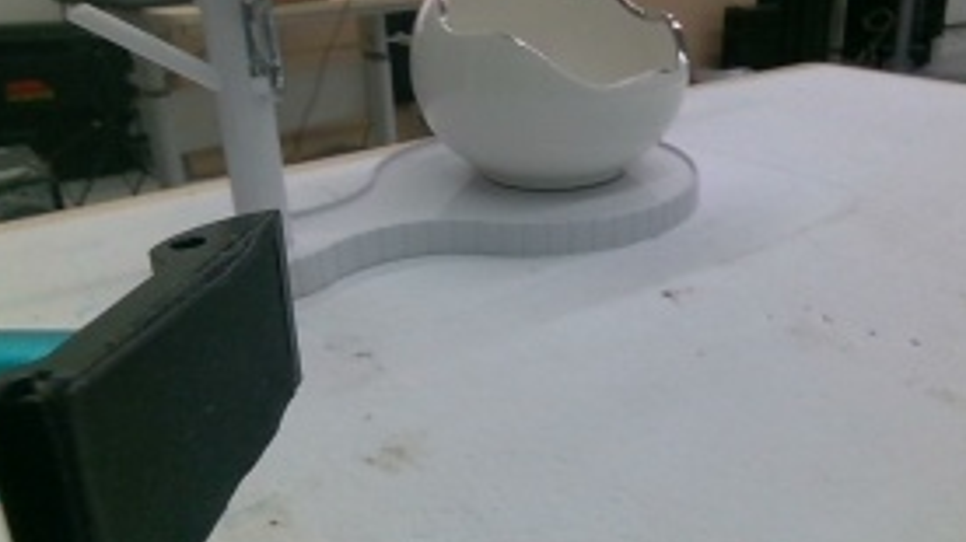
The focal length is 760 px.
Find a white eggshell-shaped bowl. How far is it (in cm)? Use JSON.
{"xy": [547, 68], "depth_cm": 32.0}
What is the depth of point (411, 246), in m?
0.324
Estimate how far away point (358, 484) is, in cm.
18.7
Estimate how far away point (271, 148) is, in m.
0.293
